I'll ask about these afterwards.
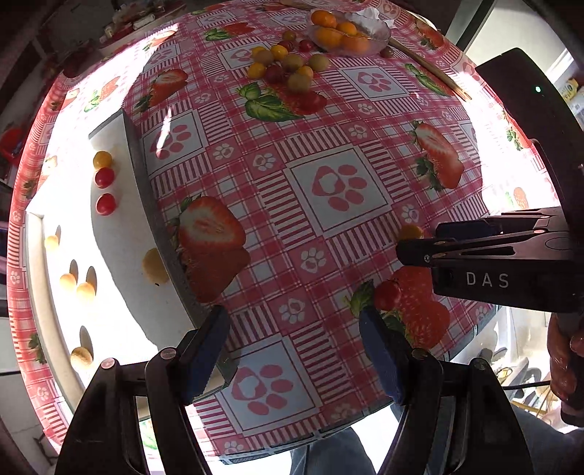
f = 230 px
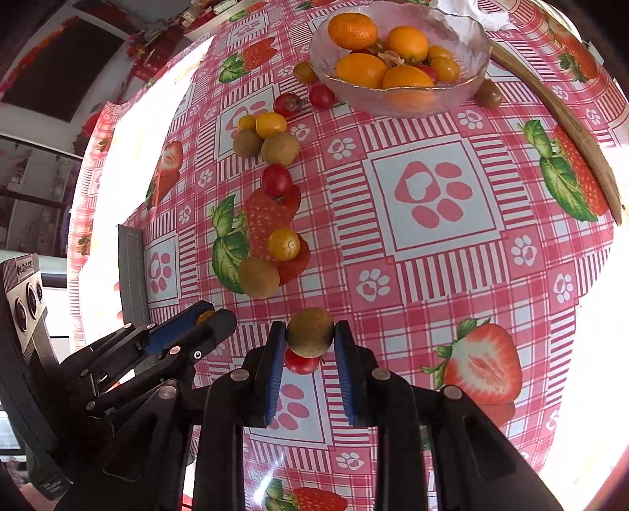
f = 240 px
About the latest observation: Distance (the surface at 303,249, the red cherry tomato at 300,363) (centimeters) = 7.2
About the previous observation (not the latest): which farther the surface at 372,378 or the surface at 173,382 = surface at 372,378
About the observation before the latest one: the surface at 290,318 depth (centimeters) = 16.1
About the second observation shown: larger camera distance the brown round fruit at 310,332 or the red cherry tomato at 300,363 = red cherry tomato
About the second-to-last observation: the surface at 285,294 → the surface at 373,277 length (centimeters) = 6.9
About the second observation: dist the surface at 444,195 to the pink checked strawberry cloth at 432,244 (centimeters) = 3.1
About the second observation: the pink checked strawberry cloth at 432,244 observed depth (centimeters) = 12.5
